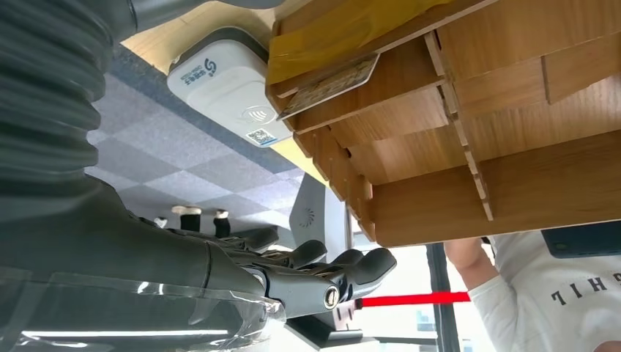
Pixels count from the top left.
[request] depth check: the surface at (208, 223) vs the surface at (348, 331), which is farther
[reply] Comparing how far the surface at (208, 223) and the surface at (348, 331) are from the camera, the farther is the surface at (208, 223).
